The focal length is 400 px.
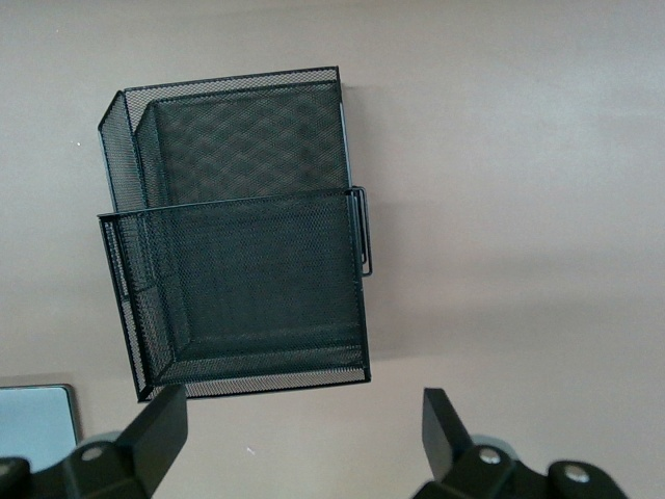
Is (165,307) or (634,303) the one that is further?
(634,303)

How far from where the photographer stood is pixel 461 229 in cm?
53.8

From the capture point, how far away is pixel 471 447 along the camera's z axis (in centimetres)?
11.2

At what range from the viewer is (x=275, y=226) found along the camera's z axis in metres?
0.53

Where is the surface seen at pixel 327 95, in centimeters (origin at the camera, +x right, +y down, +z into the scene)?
(-0.9, -19.7, 50.8)

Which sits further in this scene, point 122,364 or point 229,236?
point 122,364

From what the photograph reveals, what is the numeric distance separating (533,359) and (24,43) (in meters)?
0.79

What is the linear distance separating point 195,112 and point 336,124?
180mm

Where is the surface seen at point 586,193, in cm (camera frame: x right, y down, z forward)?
(33.4, -7.6, 52.9)

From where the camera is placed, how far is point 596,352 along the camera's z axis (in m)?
0.57

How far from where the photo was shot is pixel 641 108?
1.676 feet

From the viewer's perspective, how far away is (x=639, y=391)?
576 millimetres

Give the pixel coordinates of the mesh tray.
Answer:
(244, 229)

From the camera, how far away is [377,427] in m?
0.59

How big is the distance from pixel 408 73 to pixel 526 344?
0.40 metres

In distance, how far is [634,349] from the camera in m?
0.56

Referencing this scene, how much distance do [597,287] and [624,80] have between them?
10.65 inches
